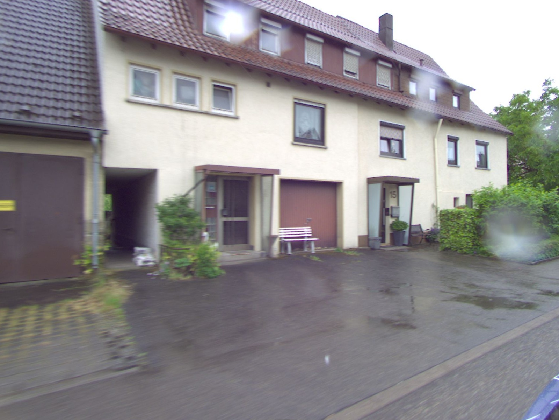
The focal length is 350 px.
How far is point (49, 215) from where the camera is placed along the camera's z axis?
7.43 metres

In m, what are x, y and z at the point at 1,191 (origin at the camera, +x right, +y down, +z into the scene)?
(-5.53, -0.36, 7.03)

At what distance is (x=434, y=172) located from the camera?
14.2m

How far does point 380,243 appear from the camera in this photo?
37.5ft

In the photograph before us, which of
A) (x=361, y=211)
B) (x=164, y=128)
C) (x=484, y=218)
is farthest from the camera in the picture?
(x=361, y=211)

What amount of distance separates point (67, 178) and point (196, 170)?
9.17ft

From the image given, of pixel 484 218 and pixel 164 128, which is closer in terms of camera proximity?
pixel 164 128

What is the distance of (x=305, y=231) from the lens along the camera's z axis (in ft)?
35.9

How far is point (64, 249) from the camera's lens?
7.58 m

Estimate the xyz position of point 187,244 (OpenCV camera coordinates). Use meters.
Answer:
(-2.30, 0.82, 8.77)

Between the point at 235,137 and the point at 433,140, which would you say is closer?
the point at 235,137

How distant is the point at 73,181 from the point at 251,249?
461 centimetres

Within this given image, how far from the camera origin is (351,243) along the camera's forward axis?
11747 millimetres

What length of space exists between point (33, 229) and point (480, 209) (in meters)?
12.0

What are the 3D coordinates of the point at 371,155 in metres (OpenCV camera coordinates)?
(3.31, -1.86, 12.31)

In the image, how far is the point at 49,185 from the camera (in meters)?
7.44

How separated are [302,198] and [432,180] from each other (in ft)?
20.7

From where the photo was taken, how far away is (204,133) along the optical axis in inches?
360

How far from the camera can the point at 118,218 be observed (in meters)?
14.8

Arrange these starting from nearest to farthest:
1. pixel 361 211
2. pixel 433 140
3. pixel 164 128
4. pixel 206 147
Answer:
1. pixel 164 128
2. pixel 206 147
3. pixel 361 211
4. pixel 433 140

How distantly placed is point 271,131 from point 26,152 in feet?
19.3

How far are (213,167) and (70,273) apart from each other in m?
3.80

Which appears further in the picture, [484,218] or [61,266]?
[484,218]
